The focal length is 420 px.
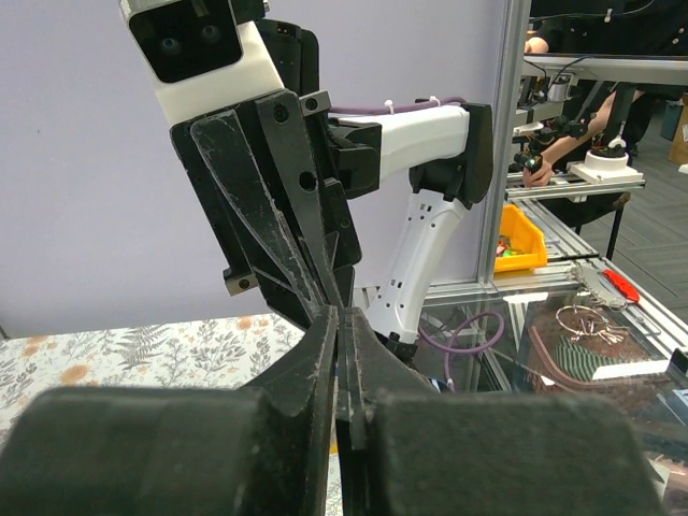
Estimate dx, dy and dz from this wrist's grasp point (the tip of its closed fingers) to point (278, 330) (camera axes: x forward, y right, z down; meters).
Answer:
(0.642, -0.125, 0.107)

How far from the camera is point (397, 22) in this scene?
0.642m

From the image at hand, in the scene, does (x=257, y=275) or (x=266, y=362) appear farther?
(x=266, y=362)

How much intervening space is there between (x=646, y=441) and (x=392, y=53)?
2.202 feet

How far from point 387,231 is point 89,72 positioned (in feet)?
1.858

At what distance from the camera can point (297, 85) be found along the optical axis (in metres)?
0.274

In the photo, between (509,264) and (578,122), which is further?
(578,122)

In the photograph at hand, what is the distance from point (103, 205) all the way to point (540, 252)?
869 millimetres

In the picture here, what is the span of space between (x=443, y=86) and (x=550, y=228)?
1.856ft

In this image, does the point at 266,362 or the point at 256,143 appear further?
the point at 266,362

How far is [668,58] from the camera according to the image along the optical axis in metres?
0.800

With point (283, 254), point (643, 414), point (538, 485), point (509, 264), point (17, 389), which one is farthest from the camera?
point (509, 264)

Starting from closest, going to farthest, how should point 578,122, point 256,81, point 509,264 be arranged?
point 256,81
point 509,264
point 578,122

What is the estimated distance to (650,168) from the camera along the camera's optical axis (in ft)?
12.065

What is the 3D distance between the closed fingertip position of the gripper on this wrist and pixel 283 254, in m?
0.045

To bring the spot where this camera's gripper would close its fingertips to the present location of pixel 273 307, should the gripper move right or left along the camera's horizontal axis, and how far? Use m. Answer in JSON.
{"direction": "left", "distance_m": 0.035}

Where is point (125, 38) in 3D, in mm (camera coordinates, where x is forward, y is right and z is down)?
(623, -335, -341)

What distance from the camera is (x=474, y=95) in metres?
0.706

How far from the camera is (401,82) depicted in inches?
27.02

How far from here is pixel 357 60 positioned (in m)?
0.665

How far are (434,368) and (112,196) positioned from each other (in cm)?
63.9

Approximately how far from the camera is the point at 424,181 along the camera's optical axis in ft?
1.764

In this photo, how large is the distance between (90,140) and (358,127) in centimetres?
56.8

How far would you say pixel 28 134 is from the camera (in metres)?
0.680

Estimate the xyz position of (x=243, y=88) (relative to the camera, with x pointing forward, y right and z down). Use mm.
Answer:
(201, -50, -85)

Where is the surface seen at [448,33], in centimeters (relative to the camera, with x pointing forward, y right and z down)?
(65.7, 16.2, -36.5)

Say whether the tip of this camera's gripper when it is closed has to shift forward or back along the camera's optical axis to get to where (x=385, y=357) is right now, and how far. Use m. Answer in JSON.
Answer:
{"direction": "back", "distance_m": 0.054}
